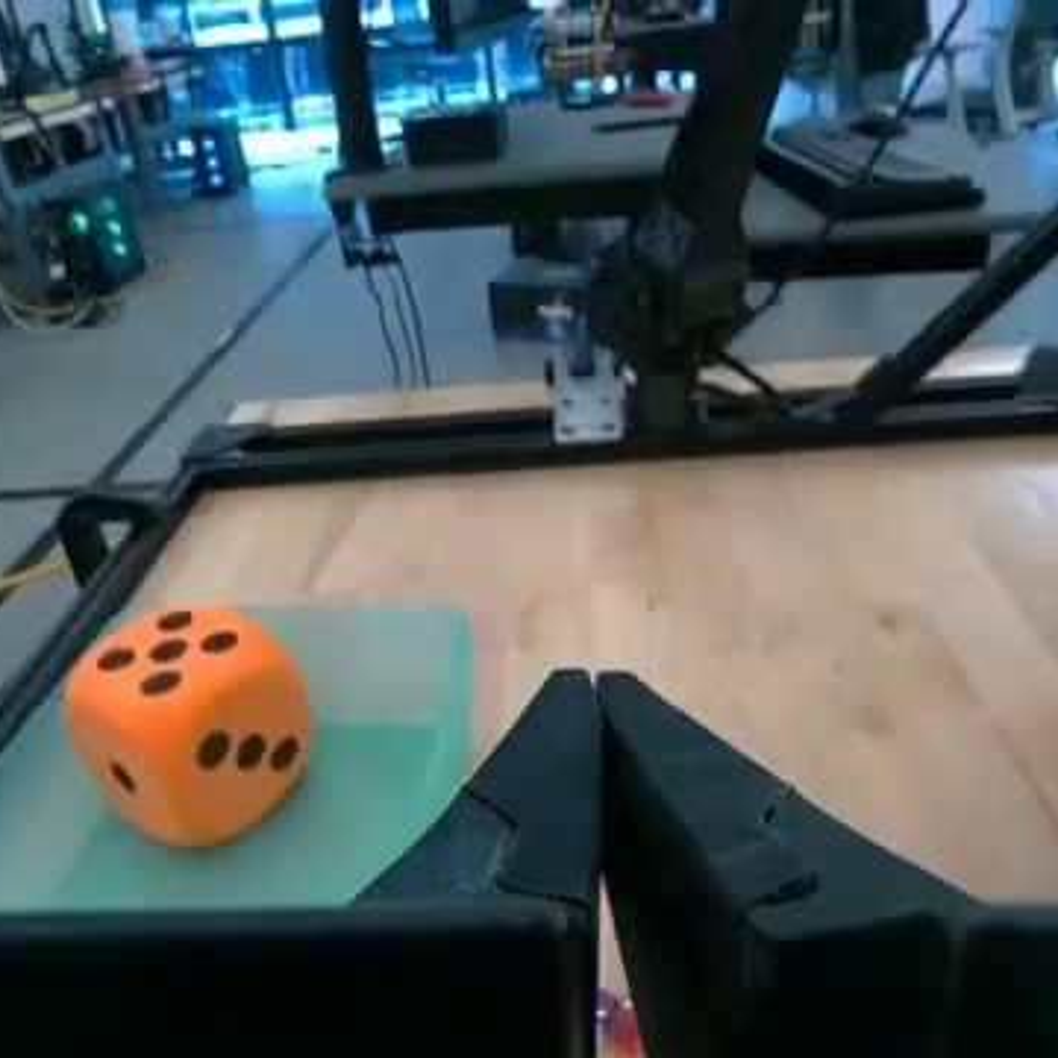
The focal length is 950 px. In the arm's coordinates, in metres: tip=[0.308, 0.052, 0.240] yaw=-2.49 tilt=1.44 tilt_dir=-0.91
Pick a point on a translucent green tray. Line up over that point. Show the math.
Translucent green tray: at (30, 850)
Where the gripper would land: below the image
Offset right in the image: about -0.234 m
Offset up in the image: about 0.203 m
Image right, in the arm's axes = (cos(yaw), sin(yaw)) = (cos(-2.49), sin(-2.49)) = (-0.795, -0.606)
Image up, in the arm's axes = (-sin(yaw), cos(yaw)) = (0.606, -0.795)
Move = offset right * image right + offset up * image up = -0.234 * (-0.795, -0.606) + 0.203 * (0.606, -0.795) = (0.309, -0.020) m
Target = tip + move = (0.308, 0.052) + (0.309, -0.020) = (0.617, 0.032) m
Length of the move = sqrt(0.309^2 + (-0.020)^2) = 0.310 m
Lined up to begin with (within 0.02 m)? 0.310 >= 0.02, so no
